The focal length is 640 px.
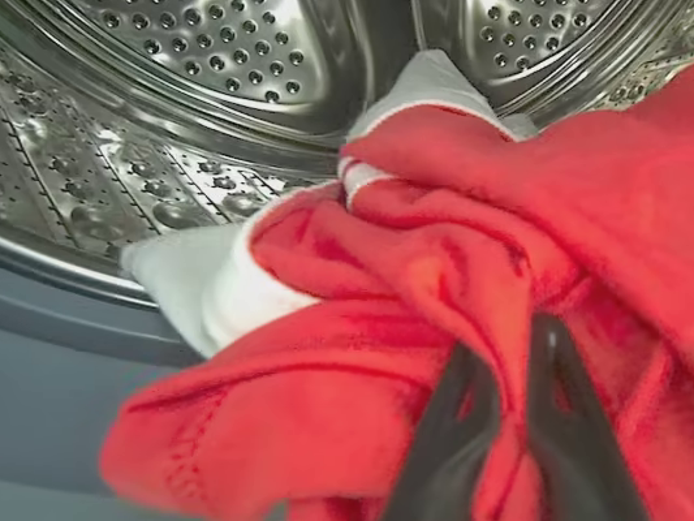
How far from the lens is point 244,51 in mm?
440

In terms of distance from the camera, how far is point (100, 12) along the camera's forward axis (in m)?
0.446

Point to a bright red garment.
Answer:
(638, 199)

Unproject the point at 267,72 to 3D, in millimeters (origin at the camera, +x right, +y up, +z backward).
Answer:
(-49, 123, -446)

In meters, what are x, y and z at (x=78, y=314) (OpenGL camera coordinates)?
(-0.067, -0.014, -0.189)

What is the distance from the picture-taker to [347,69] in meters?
0.441

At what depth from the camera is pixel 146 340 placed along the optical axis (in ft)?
0.618

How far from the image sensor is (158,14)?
43.8cm

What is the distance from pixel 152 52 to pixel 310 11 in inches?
4.02

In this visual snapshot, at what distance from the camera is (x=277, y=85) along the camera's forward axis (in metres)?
0.448

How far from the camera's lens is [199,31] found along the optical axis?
438 millimetres

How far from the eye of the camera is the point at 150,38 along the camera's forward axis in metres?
0.445
